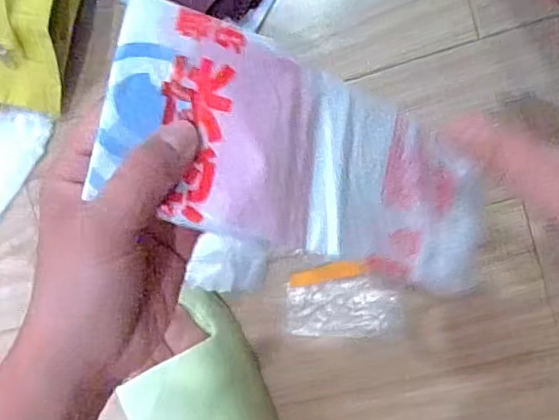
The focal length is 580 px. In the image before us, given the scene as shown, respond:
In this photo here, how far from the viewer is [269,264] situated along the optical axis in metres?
0.475

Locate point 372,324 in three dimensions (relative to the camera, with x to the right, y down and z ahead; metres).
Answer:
(0.077, 0.095, 0.476)

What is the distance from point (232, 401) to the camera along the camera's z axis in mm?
457

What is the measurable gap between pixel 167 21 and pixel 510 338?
1.210ft

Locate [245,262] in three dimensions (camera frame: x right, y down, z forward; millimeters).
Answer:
(-27, 42, 461)

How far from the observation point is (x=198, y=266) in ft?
1.529

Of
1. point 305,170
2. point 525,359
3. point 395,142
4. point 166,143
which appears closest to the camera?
point 166,143

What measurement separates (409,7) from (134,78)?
10.40 inches

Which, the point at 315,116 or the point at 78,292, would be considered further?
the point at 315,116

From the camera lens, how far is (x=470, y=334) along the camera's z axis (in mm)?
471

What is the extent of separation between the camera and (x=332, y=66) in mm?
442

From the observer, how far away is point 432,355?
475mm

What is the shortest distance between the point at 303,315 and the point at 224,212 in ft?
0.794

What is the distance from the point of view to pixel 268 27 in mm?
448

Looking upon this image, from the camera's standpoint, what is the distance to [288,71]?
11.10 inches

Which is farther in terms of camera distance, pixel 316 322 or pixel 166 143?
pixel 316 322

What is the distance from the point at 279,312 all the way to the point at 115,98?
28.2 cm

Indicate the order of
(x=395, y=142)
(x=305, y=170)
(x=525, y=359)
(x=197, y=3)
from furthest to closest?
1. (x=525, y=359)
2. (x=197, y=3)
3. (x=395, y=142)
4. (x=305, y=170)

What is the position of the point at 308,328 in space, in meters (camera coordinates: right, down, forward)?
(0.024, 0.101, 0.489)

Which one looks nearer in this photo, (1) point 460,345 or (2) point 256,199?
(2) point 256,199

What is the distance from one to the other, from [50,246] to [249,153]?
9.8 cm

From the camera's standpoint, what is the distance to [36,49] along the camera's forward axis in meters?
0.435

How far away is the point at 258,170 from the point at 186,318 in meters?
0.232
